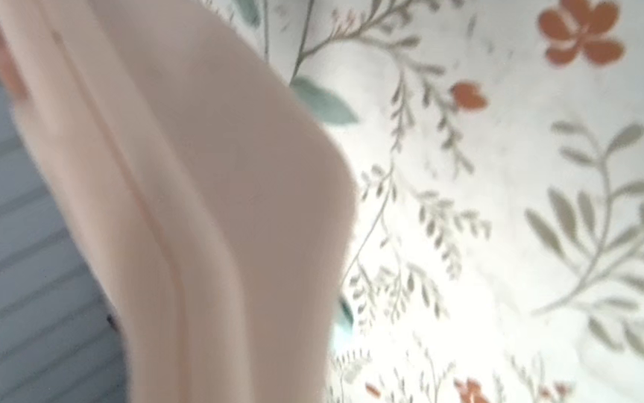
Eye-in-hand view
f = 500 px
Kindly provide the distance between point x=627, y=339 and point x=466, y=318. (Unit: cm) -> 5 cm
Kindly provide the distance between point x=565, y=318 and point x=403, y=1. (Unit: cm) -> 10 cm
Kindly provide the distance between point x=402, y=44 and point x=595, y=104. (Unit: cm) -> 5 cm
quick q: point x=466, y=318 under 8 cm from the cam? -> no
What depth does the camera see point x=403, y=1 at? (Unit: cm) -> 15 cm
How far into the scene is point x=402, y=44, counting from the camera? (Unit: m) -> 0.16 m
